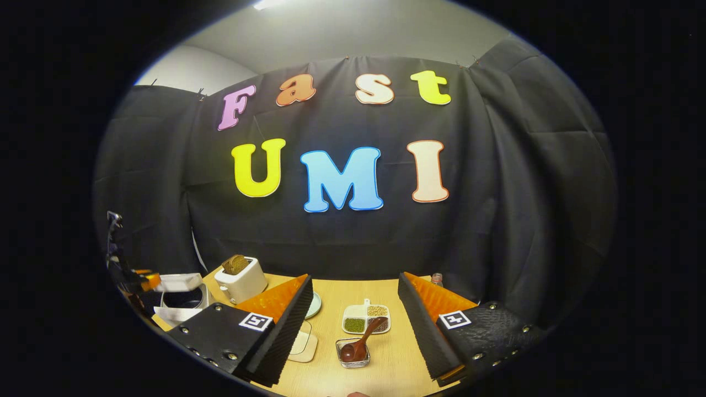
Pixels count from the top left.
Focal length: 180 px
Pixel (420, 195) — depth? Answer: about 75.9 cm
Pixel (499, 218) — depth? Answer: about 61.2 cm
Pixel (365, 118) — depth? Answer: about 76.9 cm
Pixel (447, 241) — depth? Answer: about 76.9 cm
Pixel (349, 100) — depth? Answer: about 76.6 cm
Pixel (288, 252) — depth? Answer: about 82.3 cm
